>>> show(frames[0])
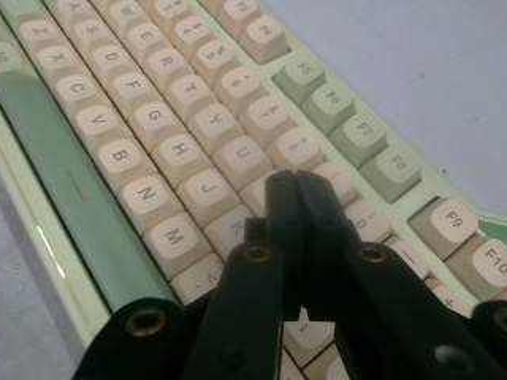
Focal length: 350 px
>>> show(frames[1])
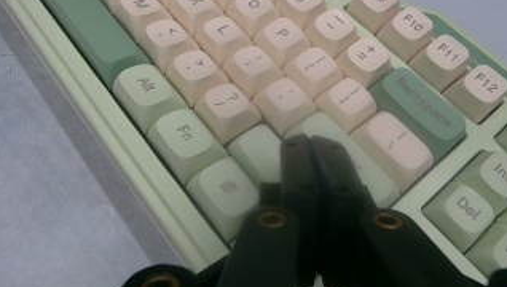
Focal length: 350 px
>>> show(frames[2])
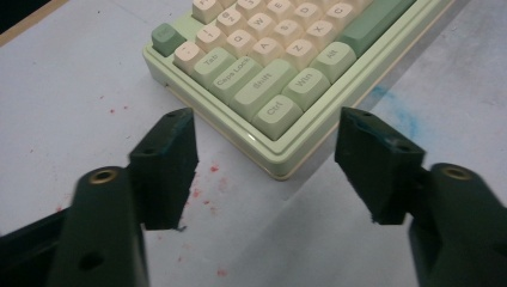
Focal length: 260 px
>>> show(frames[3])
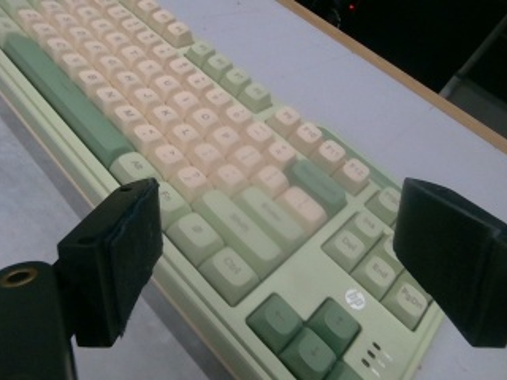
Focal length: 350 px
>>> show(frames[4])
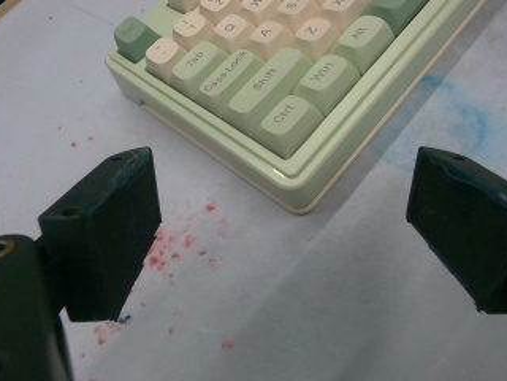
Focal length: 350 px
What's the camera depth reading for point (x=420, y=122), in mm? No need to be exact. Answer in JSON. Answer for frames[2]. {"estimate_mm": 143}
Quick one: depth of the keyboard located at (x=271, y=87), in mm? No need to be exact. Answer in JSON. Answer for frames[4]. {"estimate_mm": 135}
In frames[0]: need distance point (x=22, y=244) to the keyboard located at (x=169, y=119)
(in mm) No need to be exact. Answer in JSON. {"estimate_mm": 75}
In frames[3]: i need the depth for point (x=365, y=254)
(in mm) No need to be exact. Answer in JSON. {"estimate_mm": 179}
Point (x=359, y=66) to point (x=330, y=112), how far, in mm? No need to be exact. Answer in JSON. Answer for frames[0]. {"estimate_mm": 93}
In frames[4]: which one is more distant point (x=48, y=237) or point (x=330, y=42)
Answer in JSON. {"estimate": "point (x=330, y=42)"}
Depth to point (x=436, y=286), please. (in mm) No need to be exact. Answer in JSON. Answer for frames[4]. {"estimate_mm": 111}
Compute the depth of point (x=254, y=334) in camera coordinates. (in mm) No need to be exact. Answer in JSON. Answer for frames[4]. {"estimate_mm": 124}
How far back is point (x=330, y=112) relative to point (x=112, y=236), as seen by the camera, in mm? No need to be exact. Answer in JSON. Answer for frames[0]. {"estimate_mm": 25}
